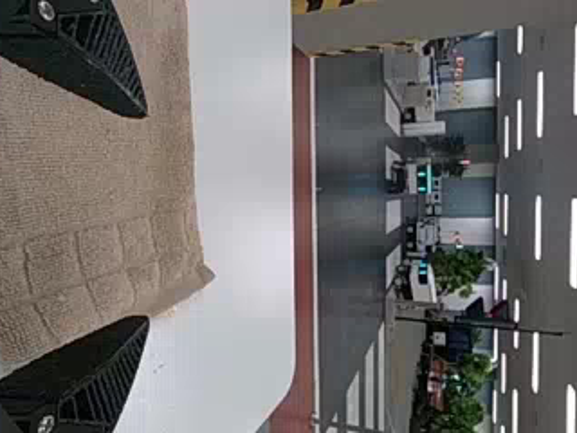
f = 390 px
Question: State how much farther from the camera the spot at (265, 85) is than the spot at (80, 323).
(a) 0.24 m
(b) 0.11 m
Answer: a

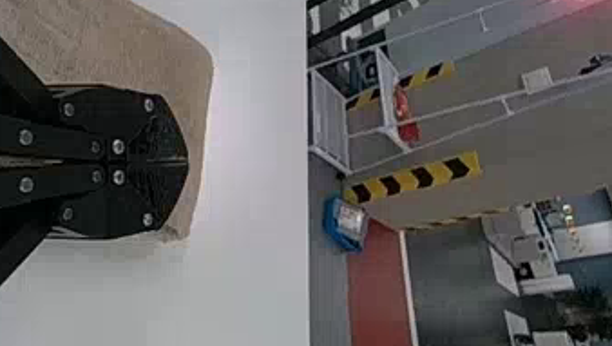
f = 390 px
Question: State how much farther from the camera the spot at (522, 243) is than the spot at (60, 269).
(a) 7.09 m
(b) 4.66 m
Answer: a

